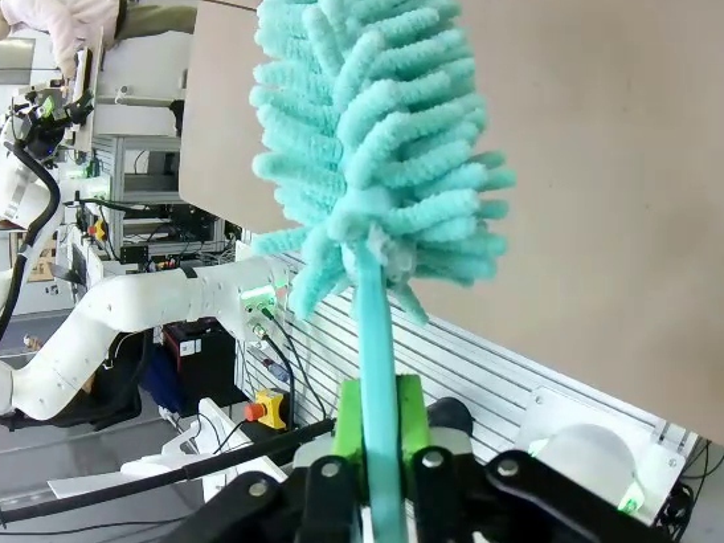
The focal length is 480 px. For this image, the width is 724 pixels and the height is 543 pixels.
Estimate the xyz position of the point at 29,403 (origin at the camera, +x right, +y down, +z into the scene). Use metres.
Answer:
(-0.612, 0.243, 0.720)

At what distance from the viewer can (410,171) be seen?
128 mm

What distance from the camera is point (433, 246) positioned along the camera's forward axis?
0.452 ft

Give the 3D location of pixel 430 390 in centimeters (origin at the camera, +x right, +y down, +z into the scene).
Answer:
(10.7, 18.5, 73.2)

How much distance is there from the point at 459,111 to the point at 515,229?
16.94 inches

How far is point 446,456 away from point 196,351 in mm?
2238

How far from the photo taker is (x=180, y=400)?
216.1cm

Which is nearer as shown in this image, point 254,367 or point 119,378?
point 254,367

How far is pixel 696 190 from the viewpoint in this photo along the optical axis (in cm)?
35.9

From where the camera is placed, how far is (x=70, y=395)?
30.45 inches

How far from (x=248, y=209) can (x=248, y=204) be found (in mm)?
10

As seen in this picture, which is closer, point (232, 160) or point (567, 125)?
point (567, 125)

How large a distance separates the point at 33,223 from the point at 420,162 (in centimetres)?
98.5

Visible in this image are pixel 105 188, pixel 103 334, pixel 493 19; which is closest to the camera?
pixel 493 19

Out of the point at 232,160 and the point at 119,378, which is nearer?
the point at 232,160

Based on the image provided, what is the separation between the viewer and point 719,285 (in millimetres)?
351

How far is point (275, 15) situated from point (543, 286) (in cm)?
45.1

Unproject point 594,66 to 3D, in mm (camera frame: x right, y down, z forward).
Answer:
(237, -208, 422)

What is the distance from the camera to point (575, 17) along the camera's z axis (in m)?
0.427

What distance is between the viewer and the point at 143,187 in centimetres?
227.5

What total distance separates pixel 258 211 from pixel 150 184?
5.712 feet

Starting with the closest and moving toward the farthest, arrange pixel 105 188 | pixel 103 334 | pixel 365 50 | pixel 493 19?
pixel 365 50
pixel 493 19
pixel 103 334
pixel 105 188

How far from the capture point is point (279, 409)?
3.481 ft
